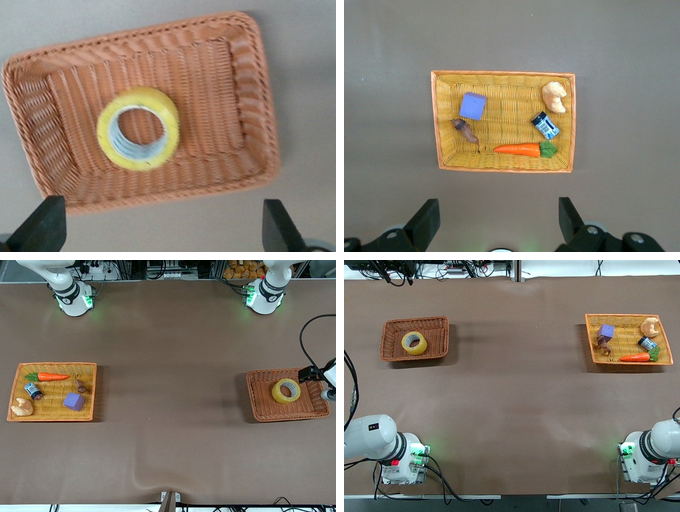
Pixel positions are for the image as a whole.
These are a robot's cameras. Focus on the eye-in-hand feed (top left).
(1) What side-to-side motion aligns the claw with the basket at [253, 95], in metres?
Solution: I'd say 0.102 m right.
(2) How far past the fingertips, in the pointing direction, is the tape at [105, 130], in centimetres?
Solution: That'd be 29.8 cm.
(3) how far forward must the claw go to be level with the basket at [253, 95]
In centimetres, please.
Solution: 30.1 cm from the fingertips.
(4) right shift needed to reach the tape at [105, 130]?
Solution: No.
